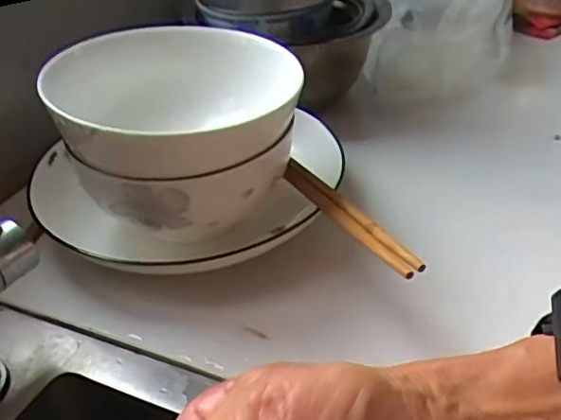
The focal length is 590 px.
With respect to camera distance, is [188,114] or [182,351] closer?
[182,351]

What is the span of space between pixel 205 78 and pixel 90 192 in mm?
104

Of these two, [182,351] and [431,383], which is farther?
[182,351]

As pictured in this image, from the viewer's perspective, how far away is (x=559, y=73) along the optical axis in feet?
2.077

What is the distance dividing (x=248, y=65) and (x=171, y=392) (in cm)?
20.1

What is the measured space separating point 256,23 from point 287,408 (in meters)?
0.317

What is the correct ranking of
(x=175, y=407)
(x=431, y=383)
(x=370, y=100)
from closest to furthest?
(x=431, y=383) < (x=175, y=407) < (x=370, y=100)

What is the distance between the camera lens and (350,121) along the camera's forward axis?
52.6cm

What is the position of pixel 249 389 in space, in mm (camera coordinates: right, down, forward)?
(-11, 65, 213)

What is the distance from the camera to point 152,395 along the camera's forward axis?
11.34 inches

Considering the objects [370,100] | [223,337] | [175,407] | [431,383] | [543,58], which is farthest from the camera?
[543,58]

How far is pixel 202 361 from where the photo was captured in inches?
11.93

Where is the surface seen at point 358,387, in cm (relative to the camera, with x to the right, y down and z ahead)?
(2.8, 6.4, 21.4)

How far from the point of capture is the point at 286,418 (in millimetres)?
206

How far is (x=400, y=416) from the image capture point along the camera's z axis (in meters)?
0.215

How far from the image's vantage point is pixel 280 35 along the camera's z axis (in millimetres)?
456

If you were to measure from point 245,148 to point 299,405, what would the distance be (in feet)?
0.471

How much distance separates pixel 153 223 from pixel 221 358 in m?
0.080

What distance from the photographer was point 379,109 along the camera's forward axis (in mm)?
534

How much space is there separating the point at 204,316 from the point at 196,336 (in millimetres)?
13

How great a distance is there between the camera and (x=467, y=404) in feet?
0.737

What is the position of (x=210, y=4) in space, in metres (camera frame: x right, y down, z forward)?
(-0.054, -0.160, 0.460)

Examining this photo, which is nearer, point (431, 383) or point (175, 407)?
point (431, 383)
